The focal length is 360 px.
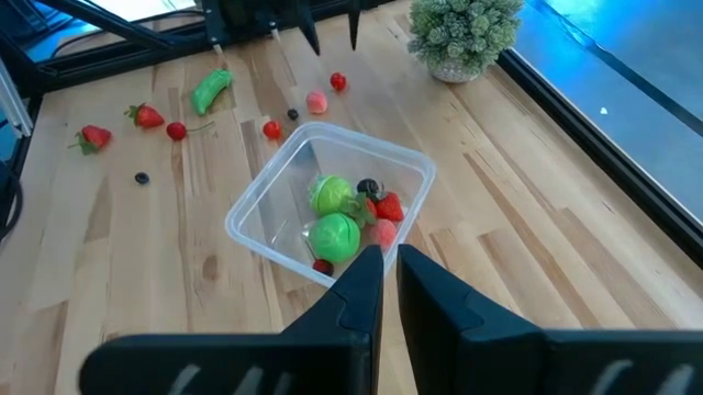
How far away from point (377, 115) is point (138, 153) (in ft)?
1.158

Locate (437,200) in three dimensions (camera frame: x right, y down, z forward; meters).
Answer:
(0.099, 0.002, 0.426)

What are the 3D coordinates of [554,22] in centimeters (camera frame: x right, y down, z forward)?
(116.8, -103.6, 206.7)

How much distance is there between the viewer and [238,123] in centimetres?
53.5

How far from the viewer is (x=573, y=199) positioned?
410 mm

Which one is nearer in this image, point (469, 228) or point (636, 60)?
point (469, 228)

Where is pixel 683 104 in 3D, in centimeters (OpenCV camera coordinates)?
(151.4, -43.4, 162.4)

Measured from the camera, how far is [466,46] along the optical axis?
0.451 m

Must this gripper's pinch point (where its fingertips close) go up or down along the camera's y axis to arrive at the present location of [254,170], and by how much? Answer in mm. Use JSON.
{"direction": "up", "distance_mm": 56}

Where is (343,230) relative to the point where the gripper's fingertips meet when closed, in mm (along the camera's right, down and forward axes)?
(-22, 14, 251)

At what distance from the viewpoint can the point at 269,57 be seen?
63.2 centimetres

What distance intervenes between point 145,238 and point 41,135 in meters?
0.315

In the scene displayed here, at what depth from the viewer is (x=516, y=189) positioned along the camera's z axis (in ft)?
1.396

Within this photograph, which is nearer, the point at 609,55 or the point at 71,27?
the point at 71,27

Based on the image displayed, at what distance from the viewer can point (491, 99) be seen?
0.522 metres

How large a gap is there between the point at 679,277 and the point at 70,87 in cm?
92.2

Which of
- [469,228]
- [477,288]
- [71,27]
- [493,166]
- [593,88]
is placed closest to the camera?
[477,288]

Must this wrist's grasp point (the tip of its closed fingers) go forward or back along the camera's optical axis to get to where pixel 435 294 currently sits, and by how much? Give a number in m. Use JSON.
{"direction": "back", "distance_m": 0.037}

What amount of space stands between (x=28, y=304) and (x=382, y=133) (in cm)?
46.5

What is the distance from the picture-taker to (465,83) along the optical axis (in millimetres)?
548

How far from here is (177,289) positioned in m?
0.389

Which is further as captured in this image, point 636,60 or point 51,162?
point 636,60

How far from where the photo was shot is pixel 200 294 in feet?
1.253

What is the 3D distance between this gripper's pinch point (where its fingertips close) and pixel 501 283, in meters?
0.295

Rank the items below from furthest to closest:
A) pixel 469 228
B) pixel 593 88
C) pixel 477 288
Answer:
pixel 593 88 → pixel 469 228 → pixel 477 288

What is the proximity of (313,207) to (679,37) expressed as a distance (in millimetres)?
2494

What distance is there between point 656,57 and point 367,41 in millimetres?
1986
